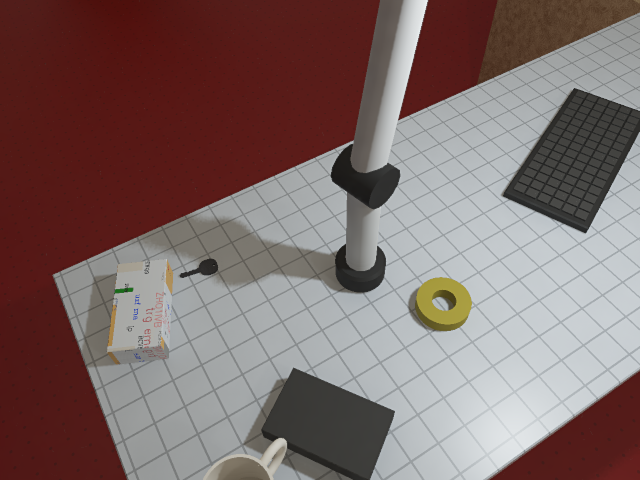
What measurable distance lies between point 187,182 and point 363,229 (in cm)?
139.3

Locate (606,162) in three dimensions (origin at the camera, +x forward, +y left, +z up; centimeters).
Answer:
(86.5, -45.3, 12.3)

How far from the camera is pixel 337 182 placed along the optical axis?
2.019ft

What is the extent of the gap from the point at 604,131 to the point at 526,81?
0.182 metres

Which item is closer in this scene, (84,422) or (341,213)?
(341,213)

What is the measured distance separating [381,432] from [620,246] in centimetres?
45.4

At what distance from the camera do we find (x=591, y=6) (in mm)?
1510

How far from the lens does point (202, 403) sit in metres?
0.666

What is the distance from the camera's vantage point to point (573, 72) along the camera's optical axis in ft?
3.375

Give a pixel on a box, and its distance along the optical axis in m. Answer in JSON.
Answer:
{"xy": [141, 312], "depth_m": 0.701}

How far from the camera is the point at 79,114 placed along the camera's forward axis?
217.4 centimetres

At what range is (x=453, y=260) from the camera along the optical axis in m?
0.781

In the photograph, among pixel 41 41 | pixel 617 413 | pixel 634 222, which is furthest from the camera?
pixel 41 41

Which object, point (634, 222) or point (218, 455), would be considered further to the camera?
point (634, 222)

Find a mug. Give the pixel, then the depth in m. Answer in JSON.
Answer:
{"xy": [249, 465], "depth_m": 0.570}

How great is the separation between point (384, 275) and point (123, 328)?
350 millimetres

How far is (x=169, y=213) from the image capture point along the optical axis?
1853 mm

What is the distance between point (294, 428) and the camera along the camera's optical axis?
0.616 meters

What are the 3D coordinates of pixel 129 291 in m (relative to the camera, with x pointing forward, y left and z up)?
(0.720, 0.251, -0.068)
